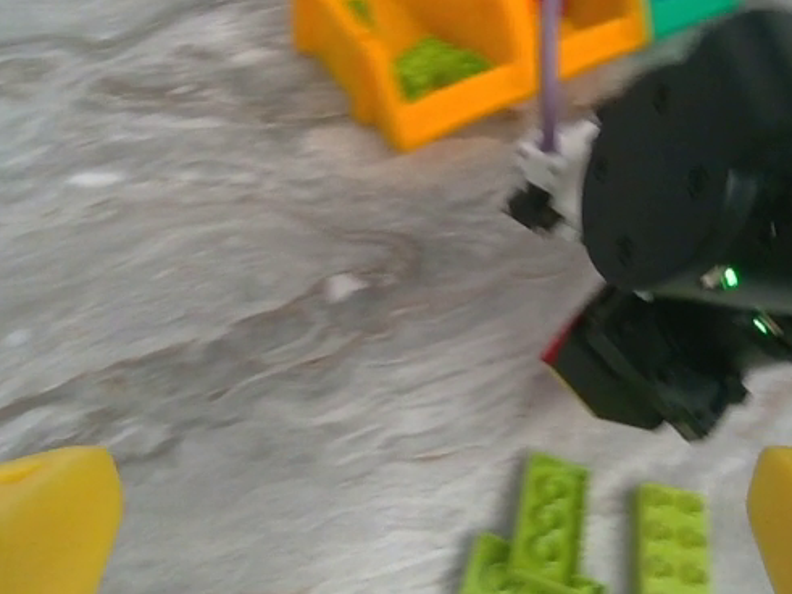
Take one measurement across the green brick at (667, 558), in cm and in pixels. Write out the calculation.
Real span ≈ 3.5 cm
Opposite edges: (636, 558), (708, 558)
Span in pixels = 708 − 636 = 72 px
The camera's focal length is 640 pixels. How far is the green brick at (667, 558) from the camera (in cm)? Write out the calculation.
Depth = focal length × real span ÷ span in pixels = 640 × 3.5 ÷ 72 = 31.1 cm
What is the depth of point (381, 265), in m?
0.393
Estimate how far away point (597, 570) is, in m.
0.307
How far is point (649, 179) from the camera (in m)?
0.152
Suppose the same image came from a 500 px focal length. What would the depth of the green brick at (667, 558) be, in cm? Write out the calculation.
Depth = focal length × real span ÷ span in pixels = 500 × 3.5 ÷ 72 = 24.3 cm
